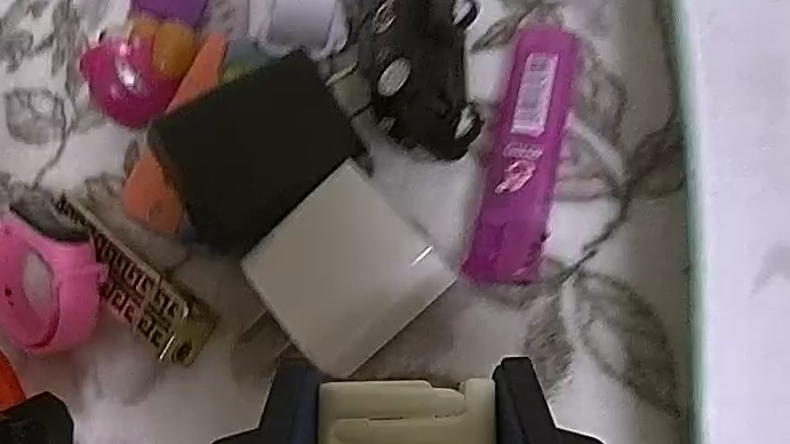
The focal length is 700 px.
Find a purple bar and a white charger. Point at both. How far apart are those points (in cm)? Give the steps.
Purple bar: pixel (520, 157), depth: about 19.0 cm
White charger: pixel (344, 280), depth: about 17.4 cm
Offset in the image plane: about 5.7 cm
Depth offset = 19.0 - 17.4 = 1.6 cm
Distance = sqrt(offset in the image plane^2 + depth offset^2) = sqrt(5.7^2 + 1.6^2) = 5.9 cm
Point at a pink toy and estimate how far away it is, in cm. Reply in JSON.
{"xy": [127, 82], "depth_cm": 22.2}
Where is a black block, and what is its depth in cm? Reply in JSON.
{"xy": [252, 144], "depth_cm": 18.7}
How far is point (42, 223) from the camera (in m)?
0.20
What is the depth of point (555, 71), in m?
0.20
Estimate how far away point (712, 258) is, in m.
0.17
